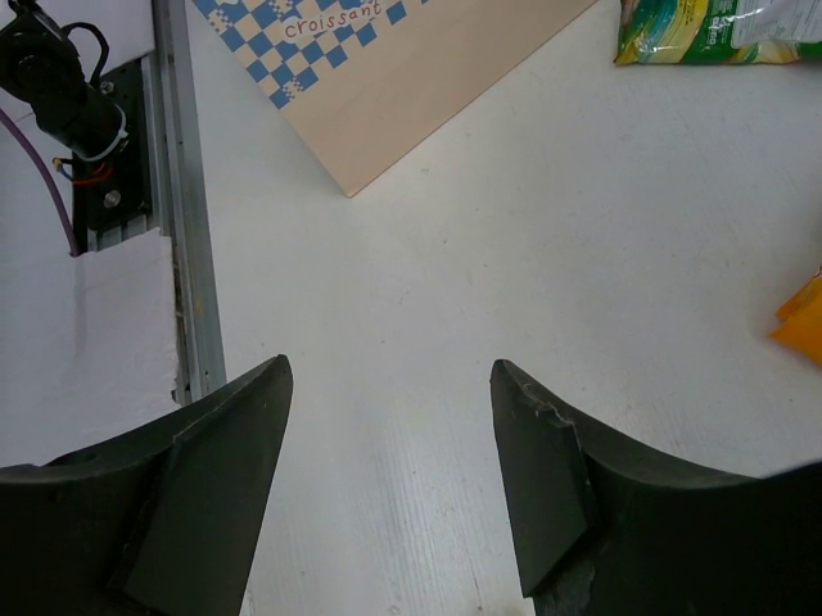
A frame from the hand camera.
Q1. Forward gap along the approach axis between gripper tips and the puffy orange snack bag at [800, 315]?
A1. 8.6 cm

Q2. Which direction, left or right, aligns the end effector with the puffy orange snack bag?
A2. right

